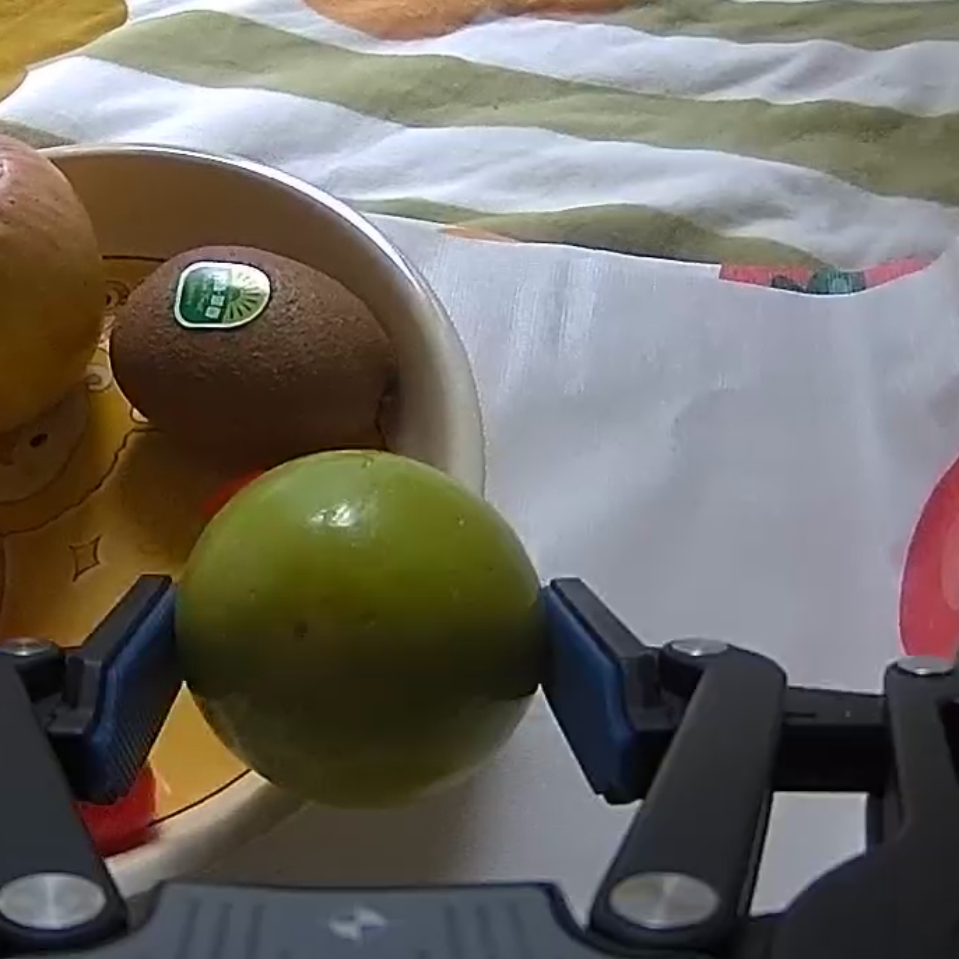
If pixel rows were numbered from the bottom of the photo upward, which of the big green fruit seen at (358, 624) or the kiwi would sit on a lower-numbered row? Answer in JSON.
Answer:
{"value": "the big green fruit"}
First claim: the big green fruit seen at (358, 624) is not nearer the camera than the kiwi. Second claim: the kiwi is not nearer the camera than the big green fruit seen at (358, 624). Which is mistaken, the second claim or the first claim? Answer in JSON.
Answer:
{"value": "the first claim"}
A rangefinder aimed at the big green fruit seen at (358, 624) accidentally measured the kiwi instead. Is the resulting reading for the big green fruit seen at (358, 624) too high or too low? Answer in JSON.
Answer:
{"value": "too high"}
